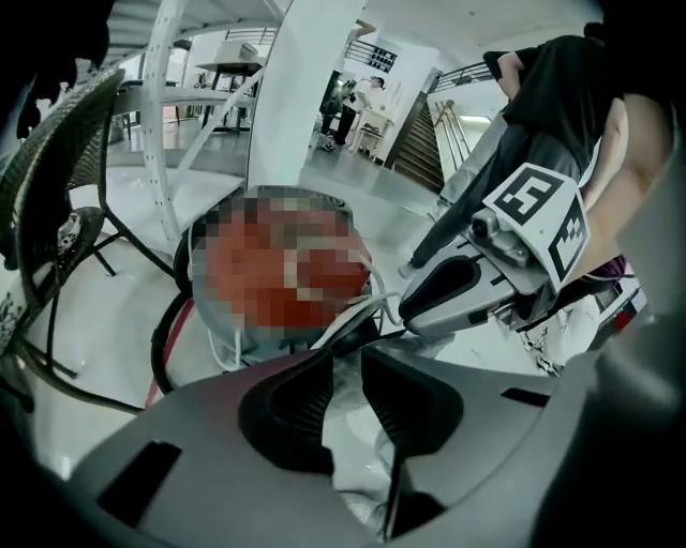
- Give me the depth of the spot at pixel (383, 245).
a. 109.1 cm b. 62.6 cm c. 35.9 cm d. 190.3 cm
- a
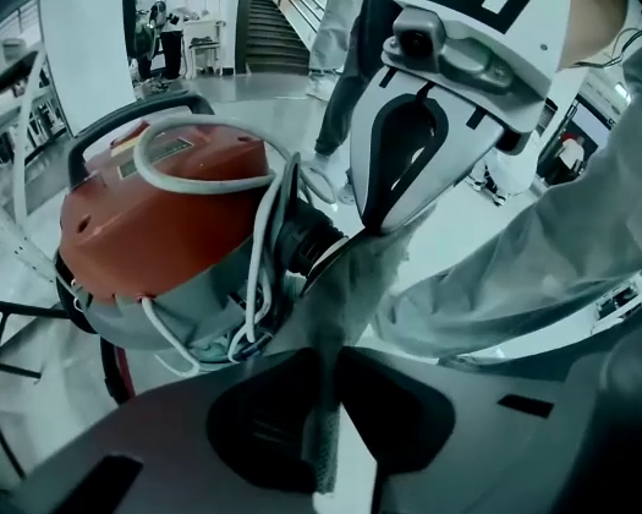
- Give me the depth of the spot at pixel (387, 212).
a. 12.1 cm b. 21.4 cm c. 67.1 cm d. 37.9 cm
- a
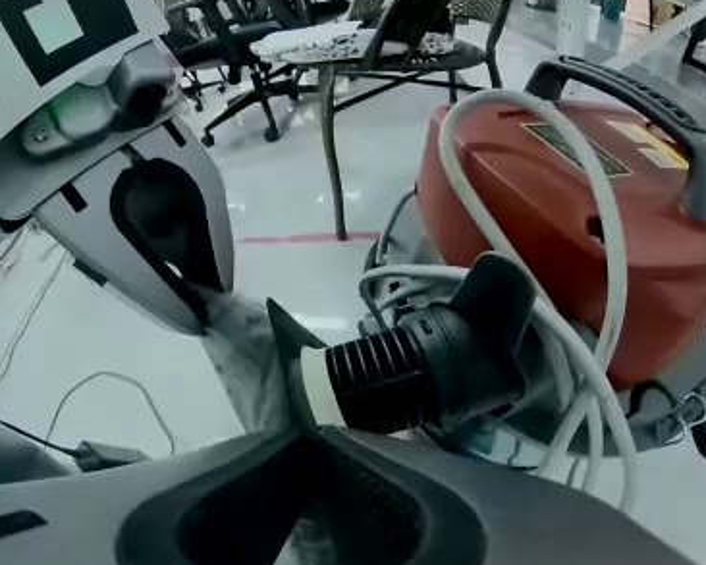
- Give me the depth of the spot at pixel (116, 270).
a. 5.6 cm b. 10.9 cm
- b
